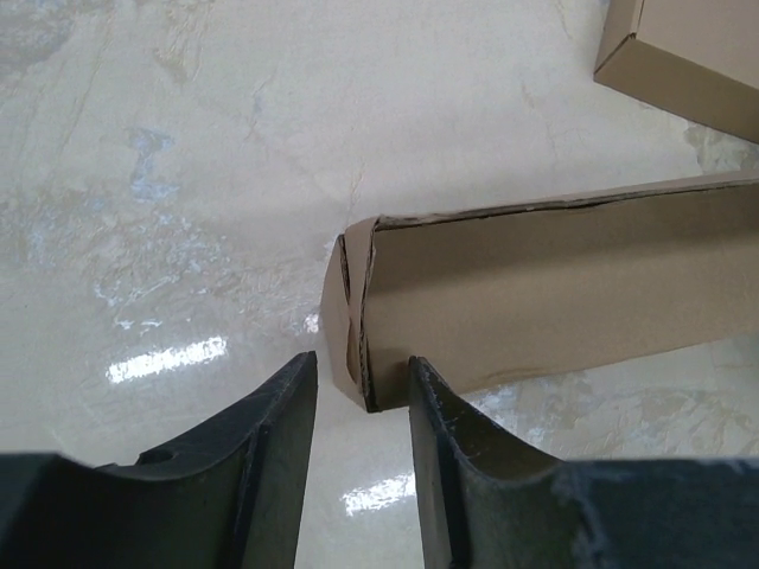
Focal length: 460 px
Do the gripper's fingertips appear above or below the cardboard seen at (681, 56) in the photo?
Below.
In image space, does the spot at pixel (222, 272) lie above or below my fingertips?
Above.
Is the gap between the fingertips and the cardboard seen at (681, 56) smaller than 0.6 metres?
Yes.
